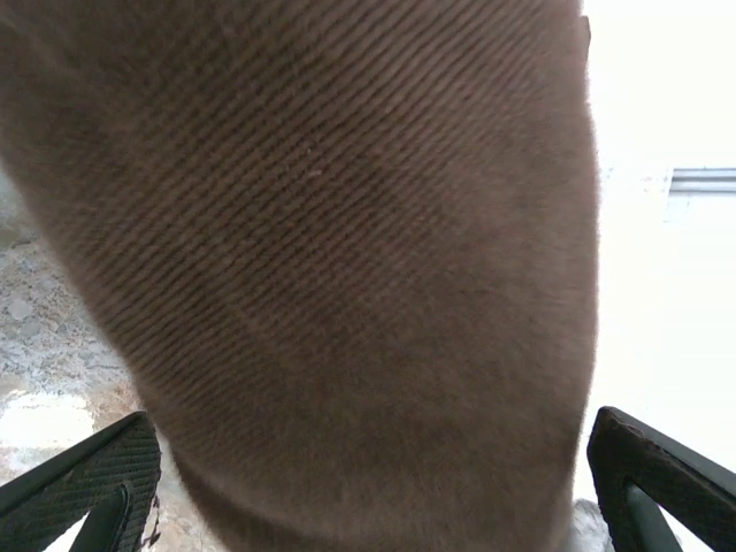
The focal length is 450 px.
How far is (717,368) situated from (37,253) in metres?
0.818

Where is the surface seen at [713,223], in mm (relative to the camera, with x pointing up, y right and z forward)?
(90, 550, 707)

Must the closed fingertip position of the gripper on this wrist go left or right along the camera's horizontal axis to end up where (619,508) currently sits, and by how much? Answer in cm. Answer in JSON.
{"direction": "right", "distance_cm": 4.6}

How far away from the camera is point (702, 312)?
2.246ft

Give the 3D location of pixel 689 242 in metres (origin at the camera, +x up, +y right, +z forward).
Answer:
(0.062, 0.522, 0.721)

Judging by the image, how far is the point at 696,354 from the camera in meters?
0.673

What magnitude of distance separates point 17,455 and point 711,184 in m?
0.893

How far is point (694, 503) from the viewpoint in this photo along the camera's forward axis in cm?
6.5

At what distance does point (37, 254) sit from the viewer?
0.111m

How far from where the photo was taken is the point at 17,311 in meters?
0.110

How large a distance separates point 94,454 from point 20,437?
0.060 meters

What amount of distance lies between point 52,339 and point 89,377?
1.5cm

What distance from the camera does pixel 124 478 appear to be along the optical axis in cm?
8.3

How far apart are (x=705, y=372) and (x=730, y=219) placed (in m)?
0.243

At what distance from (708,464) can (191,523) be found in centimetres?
15.4

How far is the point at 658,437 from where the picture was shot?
0.248 ft

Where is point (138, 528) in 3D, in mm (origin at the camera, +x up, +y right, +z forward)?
(-49, -45, 87)

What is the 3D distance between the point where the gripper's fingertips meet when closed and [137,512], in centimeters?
4.9

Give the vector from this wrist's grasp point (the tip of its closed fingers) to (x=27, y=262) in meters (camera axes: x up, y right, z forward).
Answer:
(0.037, -0.086, 0.015)

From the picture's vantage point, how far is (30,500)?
6.1cm

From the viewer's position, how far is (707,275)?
2.277 ft
